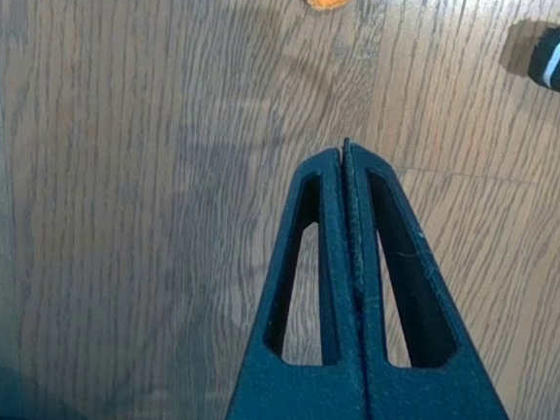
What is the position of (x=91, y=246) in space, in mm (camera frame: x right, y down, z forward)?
(-141, 27, 473)

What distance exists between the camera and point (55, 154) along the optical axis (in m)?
0.446

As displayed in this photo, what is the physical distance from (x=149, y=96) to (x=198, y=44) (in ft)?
0.163

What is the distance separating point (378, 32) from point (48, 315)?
0.331 meters

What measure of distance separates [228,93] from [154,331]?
200mm

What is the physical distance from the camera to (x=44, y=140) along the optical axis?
0.443 meters

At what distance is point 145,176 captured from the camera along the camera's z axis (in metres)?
0.447

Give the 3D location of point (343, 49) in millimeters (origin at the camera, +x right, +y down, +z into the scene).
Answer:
(41, -104, 402)

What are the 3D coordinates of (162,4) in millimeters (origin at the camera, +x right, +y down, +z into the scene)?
(-75, -132, 400)

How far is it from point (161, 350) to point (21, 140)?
0.193 m

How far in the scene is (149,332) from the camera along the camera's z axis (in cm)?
49.8

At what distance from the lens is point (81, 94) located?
428 millimetres

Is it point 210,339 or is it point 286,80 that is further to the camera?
point 210,339

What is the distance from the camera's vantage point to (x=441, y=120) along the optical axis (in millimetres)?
416

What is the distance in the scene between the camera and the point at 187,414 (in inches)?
20.71

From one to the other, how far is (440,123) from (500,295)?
0.465 feet

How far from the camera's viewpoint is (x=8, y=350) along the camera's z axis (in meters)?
0.515

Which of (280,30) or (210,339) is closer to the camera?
(280,30)

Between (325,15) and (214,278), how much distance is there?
0.208 m

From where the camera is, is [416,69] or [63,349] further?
[63,349]

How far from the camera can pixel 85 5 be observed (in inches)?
15.90
